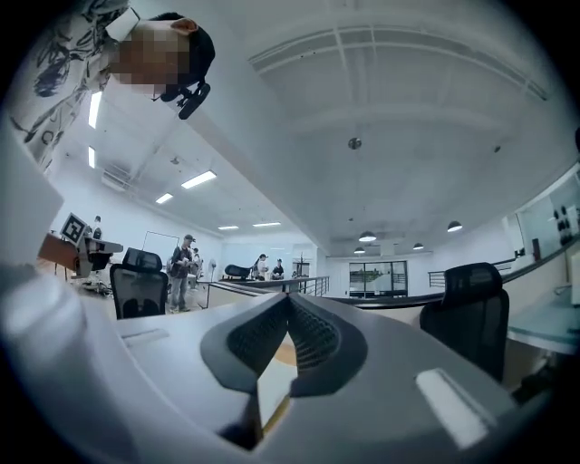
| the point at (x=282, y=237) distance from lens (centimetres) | 592 |
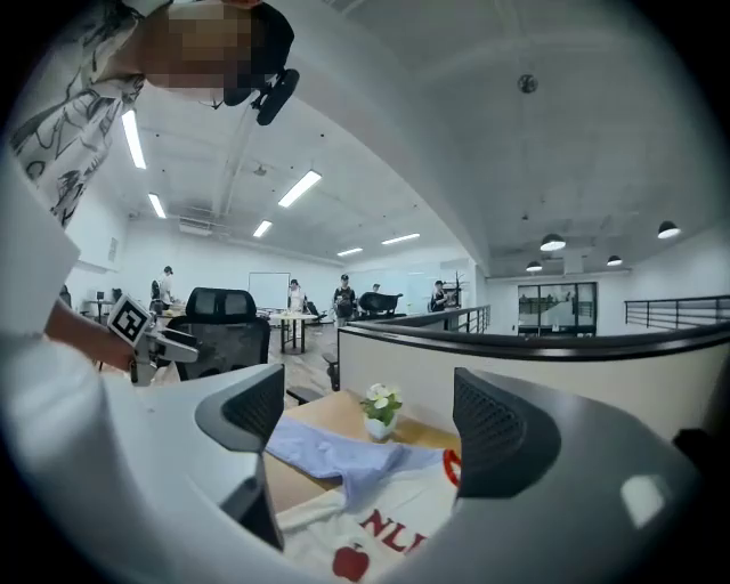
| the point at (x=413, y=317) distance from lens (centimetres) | 110 |
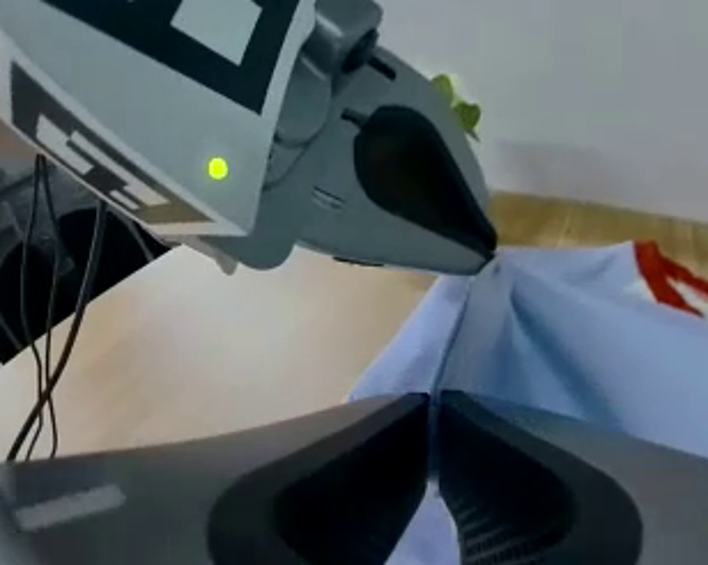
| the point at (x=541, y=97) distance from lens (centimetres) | 26 |
